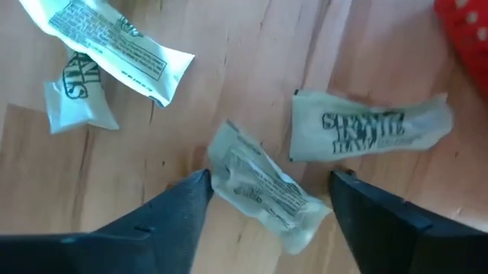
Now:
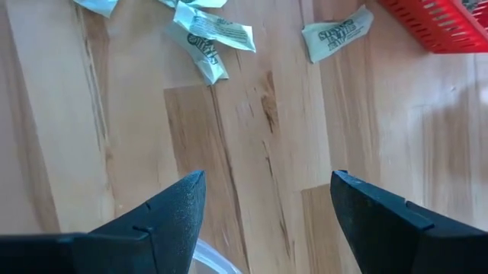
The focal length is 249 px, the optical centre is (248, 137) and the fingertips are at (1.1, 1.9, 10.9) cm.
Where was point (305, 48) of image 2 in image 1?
[288, 127]
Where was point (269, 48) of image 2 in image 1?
[219, 103]
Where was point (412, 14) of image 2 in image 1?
out of view
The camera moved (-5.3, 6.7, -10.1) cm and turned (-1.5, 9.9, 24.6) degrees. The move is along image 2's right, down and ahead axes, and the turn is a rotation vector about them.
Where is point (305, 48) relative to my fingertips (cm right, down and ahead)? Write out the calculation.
Same point in image 1: (288, 127)
Lens distortion: small
Without the rotation = (288, 127) rotated by (1.5, -9.9, -24.6) degrees = (237, 114)
Parallax in x = 237 - 305 = -68 px
Pixels from centre = 237 - 248 = -11 px
Depth = (focal length * move right - pixels from centre * move ahead) / parallax = (249 * (-5.3) - (-11) * (-10.1)) / (-68) = (-1319.7 - 111.1) / (-68) = -1430.8 / (-68) = 21.0 cm
Right of the camera = (x - centre x) * depth / focal length = (305 - 248) * 21.0 / 249 = 4.8 cm
Down from the camera = (y - centre y) * depth / focal length = (48 - 137) * 21.0 / 249 = -7.5 cm
Offset = (right, down, depth) - fingertips = (4.8, -7.5, 21.0) - (1.1, 1.9, 10.9) = (3.7, -9.4, 10.1) cm
Is that point where the fingertips would close? no
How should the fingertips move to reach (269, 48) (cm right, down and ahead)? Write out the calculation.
Same point in image 1: (219, 103)
Lens distortion: small
Without the rotation = (219, 103) rotated by (1.5, -9.9, -24.6) degrees = (162, 120)
Parallax in x = 162 - 269 = -107 px
Pixels from centre = 162 - 248 = -86 px
Depth = (focal length * move right - pixels from centre * move ahead) / parallax = (249 * (-5.3) - (-86) * (-10.1)) / (-107) = (-1319.7 - 868.6) / (-107) = -2188.3 / (-107) = 20.5 cm
Right of the camera = (x - centre x) * depth / focal length = (269 - 248) * 20.5 / 249 = 1.7 cm
Down from the camera = (y - centre y) * depth / focal length = (48 - 137) * 20.5 / 249 = -7.3 cm
Offset = (right, down, depth) - fingertips = (1.7, -7.3, 20.5) - (1.1, 1.9, 10.9) = (0.6, -9.2, 9.6) cm
Is that point where the fingertips would close? no
